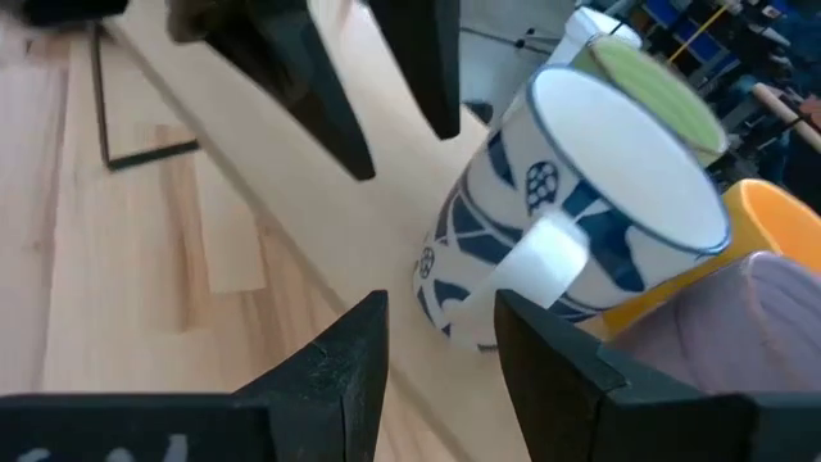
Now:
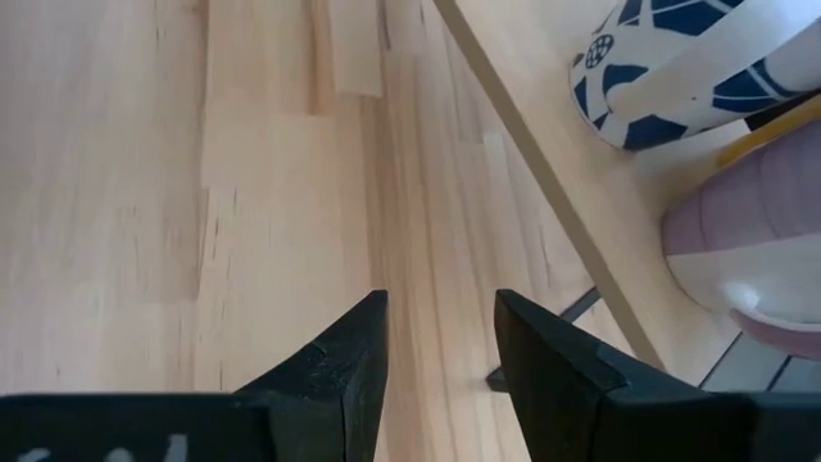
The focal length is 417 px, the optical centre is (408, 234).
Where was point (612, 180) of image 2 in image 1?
[476, 384]
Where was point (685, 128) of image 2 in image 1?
hidden
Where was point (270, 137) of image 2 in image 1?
[129, 371]
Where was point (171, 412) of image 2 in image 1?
on the gripper
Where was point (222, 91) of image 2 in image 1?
[70, 331]
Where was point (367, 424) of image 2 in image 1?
on the gripper
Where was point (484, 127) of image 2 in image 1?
hidden
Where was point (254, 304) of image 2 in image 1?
out of view
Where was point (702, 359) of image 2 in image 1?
out of view
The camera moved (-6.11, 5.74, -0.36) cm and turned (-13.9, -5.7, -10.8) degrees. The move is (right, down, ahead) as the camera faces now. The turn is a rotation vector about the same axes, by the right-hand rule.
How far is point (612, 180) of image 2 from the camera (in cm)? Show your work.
In image 1: (476, 384)
Lens distortion: small
Corrected for the turn = (476, 384) rotated by (13.9, 5.7, 10.8) degrees = (495, 292)
Parallax in x = 495 - 612 = -117 px
Pixels from centre = 495 - 408 = 87 px
Depth = (focal length · move right - pixels from centre · move ahead) / parallax = (417 · (-6.11) - 87 · (-0.36)) / (-117) = (-2547.87 - (-31.32)) / (-117) = -2516.55 / (-117) = 21.5 cm
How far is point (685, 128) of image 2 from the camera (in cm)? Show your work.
In image 1: hidden, so can't triangulate
Estimated depth ≈ 19.1 cm
